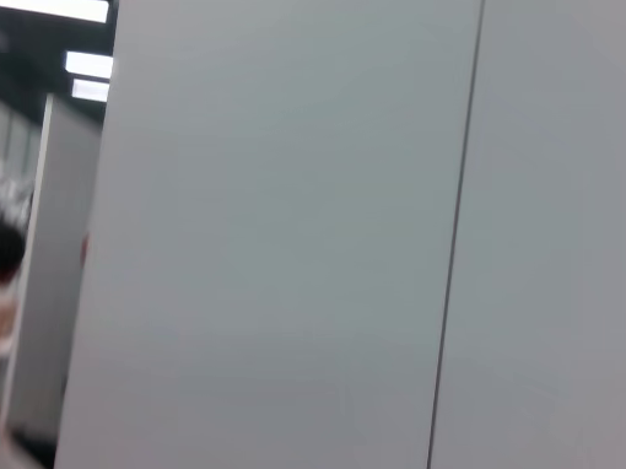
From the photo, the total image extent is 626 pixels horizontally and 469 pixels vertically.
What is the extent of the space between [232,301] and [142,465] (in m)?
0.202

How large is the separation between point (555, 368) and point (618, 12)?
15.33 inches

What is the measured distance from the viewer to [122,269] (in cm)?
81.9

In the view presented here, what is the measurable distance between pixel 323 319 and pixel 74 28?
3.440 m

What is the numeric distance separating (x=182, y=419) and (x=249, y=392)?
3.09 inches

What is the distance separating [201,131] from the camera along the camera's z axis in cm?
81.3

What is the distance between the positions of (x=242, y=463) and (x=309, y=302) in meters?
0.189

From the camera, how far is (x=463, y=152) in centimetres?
79.7

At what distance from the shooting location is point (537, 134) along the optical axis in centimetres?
79.3

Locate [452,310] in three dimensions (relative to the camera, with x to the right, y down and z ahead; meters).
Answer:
(0.153, 0.083, 0.813)

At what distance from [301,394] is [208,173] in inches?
10.32

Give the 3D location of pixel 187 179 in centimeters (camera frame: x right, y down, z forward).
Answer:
(-13.7, -6.0, 81.6)

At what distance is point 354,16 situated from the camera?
805mm

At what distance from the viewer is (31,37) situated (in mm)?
3877

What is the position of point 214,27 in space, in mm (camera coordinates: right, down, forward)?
(-106, -223, 810)

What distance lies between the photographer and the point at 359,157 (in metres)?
0.810

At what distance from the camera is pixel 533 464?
813mm

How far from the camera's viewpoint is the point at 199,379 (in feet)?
2.685
